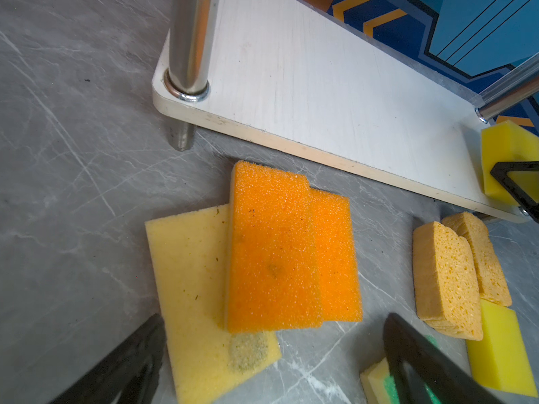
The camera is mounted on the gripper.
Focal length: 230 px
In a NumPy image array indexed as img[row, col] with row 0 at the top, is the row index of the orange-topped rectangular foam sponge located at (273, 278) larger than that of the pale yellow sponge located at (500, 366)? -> No.
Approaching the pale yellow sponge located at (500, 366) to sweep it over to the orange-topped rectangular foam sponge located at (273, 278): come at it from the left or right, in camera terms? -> Right.
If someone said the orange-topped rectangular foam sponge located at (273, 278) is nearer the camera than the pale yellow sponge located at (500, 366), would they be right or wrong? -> Right.
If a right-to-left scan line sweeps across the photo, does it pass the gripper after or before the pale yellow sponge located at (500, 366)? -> After.
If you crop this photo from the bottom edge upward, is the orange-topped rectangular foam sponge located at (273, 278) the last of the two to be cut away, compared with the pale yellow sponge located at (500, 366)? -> Yes.
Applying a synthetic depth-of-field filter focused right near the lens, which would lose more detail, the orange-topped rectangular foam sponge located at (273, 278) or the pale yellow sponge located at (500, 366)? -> The pale yellow sponge.
